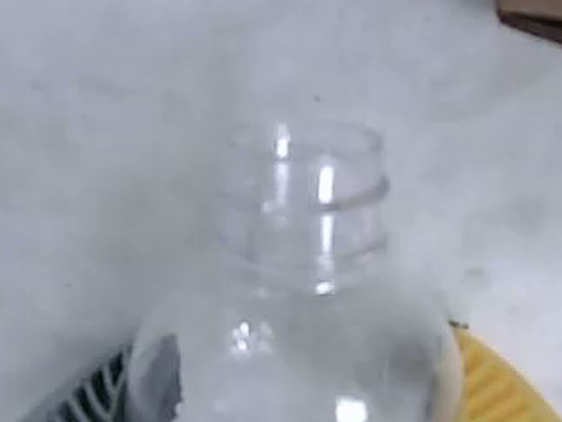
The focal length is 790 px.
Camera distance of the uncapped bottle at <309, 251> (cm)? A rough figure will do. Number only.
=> 14
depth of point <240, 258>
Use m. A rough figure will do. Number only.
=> 0.14
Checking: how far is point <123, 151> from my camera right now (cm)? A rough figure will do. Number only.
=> 12
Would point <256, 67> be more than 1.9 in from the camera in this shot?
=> Yes
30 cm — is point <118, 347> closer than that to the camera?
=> Yes
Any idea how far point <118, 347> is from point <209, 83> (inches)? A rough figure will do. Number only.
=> 2
